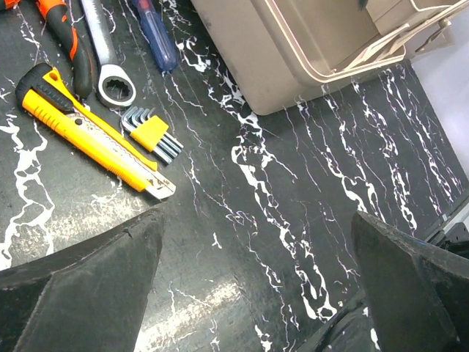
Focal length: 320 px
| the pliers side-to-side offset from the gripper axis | Left 17cm |
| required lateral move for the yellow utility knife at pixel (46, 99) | Left |
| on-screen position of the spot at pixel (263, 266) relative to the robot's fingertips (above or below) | Below |
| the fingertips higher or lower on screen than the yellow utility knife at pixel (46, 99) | Lower |
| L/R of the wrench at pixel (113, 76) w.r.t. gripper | Left |
